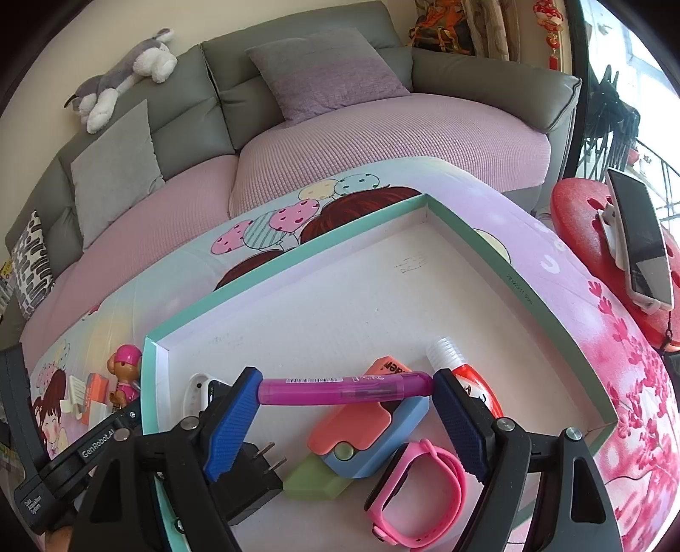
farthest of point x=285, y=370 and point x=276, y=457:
point x=285, y=370
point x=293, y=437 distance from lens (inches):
5.8
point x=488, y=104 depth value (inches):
19.9
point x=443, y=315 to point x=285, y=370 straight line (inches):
4.6
